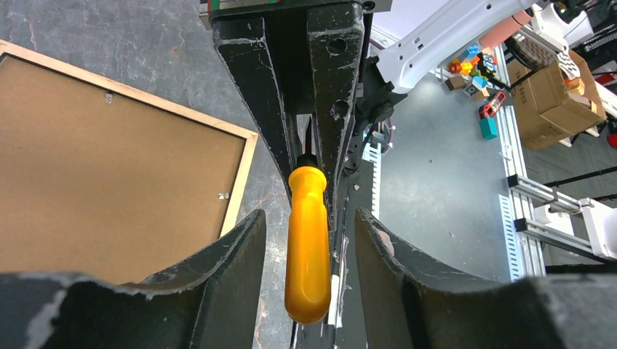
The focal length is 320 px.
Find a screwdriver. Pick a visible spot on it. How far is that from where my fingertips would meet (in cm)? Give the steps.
Where the fingertips would meet: at (309, 214), depth ~ 14.9 cm
Screwdriver: at (307, 275), depth ~ 11.1 cm
Ahead = object depth - fingertip depth = 11.1 - 14.9 = -3.8 cm
Right of the fingertips ~ 0.0 cm
Down from the fingertips ~ 1.7 cm
Total distance = sqrt(ahead**2 + right**2 + down**2) = sqrt((-3.8)**2 + 0.0**2 + 1.7**2) = 4.2 cm
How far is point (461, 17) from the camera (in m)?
0.382
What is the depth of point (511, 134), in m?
0.852
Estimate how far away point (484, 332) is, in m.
0.042
